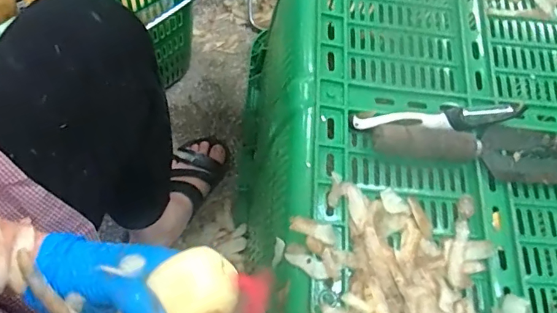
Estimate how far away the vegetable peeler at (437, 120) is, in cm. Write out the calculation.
Opposite edges: (350, 122), (519, 116)
True span ≈ 16.6 cm
Span in pixels = √((519 - 350)² + (122 - 116)²) = 169 px
Focal length ≈ 470 px
Distance = focal length × true span / span in pixels = 470 × 16.6 / 169 = 46.2 cm
